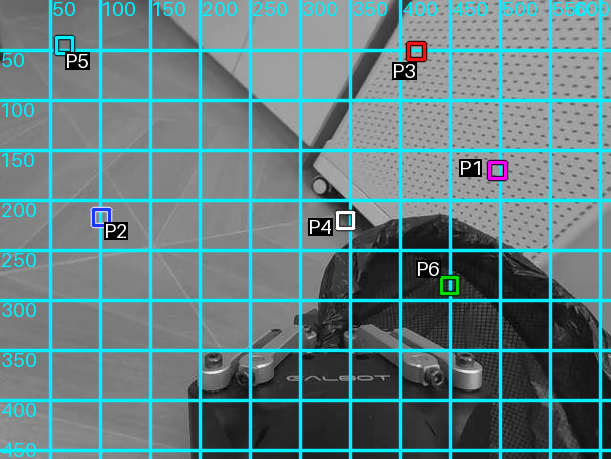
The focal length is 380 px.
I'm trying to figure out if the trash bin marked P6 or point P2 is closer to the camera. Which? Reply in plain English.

I'd say the trash bin marked P6.

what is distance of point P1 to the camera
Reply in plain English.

That's 0.734 meters.

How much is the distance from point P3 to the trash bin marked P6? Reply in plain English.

Estimated: 0.697 meters.

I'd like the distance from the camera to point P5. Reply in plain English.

Depth: 0.975 meters.

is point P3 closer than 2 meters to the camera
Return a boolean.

true

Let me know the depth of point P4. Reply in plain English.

0.999 meters, roughly.

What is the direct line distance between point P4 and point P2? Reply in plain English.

Straight line: 0.588 meters.

